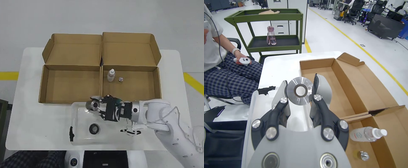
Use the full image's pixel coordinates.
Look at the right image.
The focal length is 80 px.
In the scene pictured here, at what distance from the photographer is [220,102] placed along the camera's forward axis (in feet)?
2.20

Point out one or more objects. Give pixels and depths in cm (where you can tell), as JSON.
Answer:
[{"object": "ring", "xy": [301, 100]}, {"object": "green cart", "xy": [267, 16], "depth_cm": 67.1}]

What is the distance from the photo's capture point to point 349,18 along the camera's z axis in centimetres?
343.8

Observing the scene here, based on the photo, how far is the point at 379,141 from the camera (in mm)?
222

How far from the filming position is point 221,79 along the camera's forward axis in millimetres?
450

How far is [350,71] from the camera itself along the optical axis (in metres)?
0.41

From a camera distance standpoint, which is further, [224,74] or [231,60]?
[231,60]

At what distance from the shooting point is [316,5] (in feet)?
16.62

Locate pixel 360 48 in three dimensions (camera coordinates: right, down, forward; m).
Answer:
(1.526, -0.884, 1.945)

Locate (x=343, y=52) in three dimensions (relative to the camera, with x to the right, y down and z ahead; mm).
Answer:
(946, -683, 1761)

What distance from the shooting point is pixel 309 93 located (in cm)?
10.9

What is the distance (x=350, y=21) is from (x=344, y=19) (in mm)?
336

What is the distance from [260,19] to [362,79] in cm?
97.2

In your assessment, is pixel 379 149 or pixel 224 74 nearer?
pixel 379 149

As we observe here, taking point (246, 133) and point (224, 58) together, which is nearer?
point (246, 133)

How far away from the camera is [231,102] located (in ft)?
2.19

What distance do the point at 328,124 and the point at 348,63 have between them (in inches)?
20.84

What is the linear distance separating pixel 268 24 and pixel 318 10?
4265 mm
